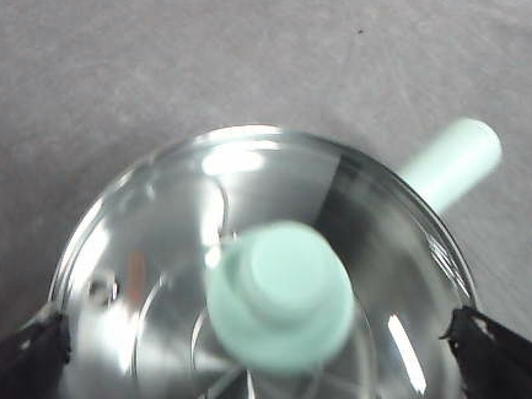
- Determine the left-right offset of the lid at <152, 268> from the fingertips.
[a] left by 44 mm [b] right by 44 mm
- a
- The knob at <280, 294> sideways from the fingers: how far?
- right by 5 mm
- Along the direction of approach, how far does the knob at <280, 294> lie ahead of the tips?
[a] 68 mm [b] 123 mm [c] 21 mm [d] 38 mm
- d
- Looking at this photo, what's the depth of the lid at <152, 268>?
[a] 441 mm [b] 224 mm
- b
